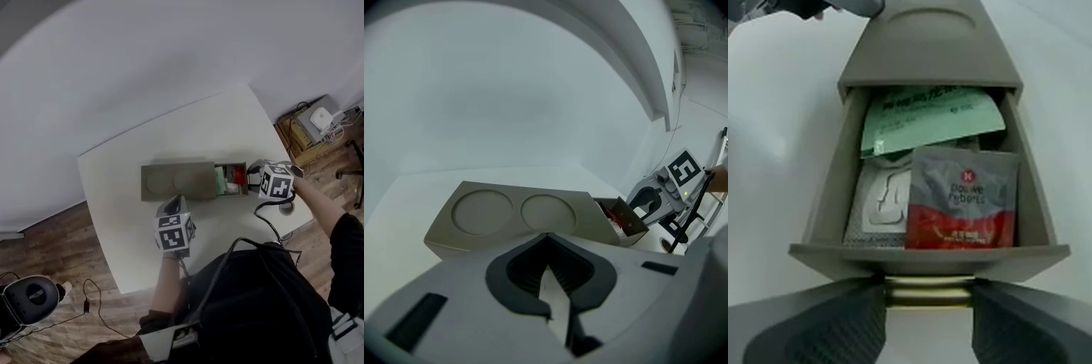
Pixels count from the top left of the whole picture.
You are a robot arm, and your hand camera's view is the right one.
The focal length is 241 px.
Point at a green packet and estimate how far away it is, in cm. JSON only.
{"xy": [925, 119], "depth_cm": 14.5}
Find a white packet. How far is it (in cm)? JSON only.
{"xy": [882, 202], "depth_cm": 13.6}
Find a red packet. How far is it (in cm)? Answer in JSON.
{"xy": [962, 202], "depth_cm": 13.1}
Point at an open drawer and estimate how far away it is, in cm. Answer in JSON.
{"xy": [925, 255], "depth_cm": 9.9}
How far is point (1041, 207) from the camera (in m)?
0.11
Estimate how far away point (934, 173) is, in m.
0.13
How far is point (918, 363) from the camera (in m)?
0.11
